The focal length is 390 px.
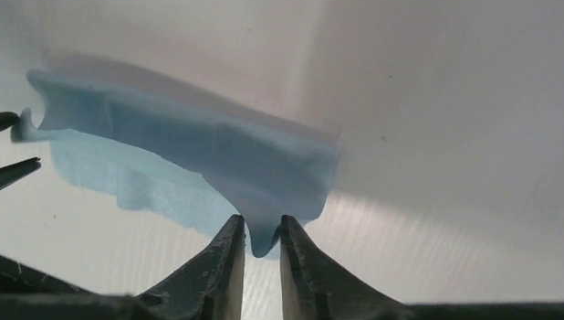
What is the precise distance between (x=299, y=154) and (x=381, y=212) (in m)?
0.04

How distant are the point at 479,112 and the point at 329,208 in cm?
6.7

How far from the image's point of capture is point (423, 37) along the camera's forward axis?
137 mm

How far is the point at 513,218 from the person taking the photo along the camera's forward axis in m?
0.15

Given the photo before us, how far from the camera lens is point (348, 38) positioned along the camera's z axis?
0.469 feet

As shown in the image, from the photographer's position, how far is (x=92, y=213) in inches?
7.81

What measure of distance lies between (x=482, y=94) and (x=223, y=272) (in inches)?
4.27

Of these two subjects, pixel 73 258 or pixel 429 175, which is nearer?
pixel 429 175

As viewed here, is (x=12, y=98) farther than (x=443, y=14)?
Yes

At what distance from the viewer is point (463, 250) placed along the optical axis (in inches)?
6.32

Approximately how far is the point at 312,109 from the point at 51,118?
123mm

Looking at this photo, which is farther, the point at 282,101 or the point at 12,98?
the point at 12,98

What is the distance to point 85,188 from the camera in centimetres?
19.3

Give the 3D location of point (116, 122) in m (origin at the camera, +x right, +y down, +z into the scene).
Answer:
(-0.074, -0.017, 0.172)

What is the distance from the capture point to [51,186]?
198 mm

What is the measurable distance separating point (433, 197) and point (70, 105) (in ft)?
0.53

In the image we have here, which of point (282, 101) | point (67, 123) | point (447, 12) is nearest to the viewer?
point (447, 12)

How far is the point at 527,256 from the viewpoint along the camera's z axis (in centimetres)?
15.5

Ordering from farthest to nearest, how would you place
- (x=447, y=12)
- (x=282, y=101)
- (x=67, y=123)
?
(x=67, y=123), (x=282, y=101), (x=447, y=12)

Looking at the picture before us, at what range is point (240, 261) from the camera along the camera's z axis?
124 mm

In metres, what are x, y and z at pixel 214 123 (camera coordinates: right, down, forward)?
(-0.028, -0.015, 0.163)

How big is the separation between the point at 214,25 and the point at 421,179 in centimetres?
10.0

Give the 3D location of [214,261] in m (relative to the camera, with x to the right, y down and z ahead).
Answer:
(-0.017, 0.025, 0.096)
